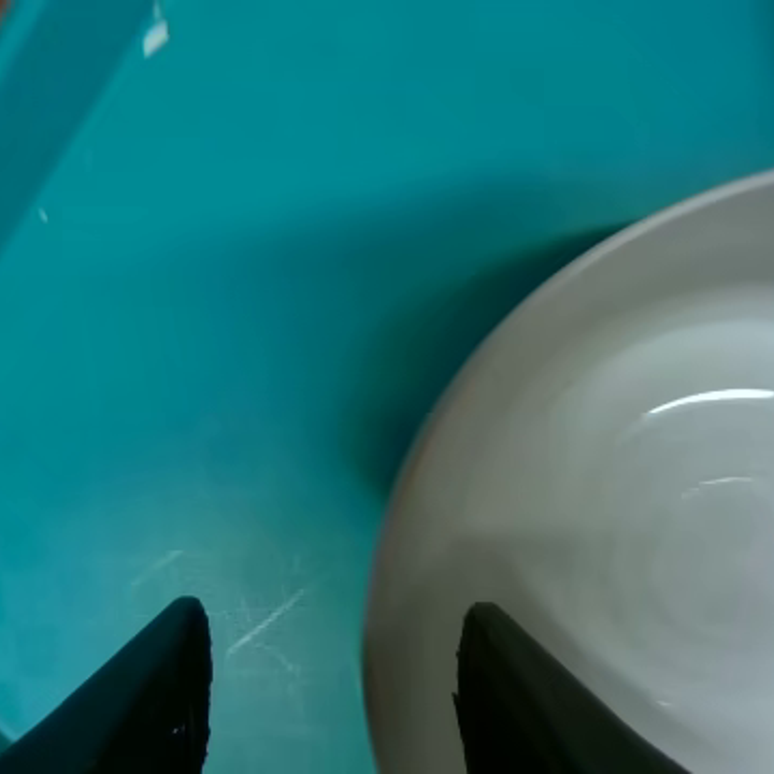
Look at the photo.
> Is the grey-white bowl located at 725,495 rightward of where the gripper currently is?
Yes.
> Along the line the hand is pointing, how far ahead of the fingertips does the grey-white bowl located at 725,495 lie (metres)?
0.030m.
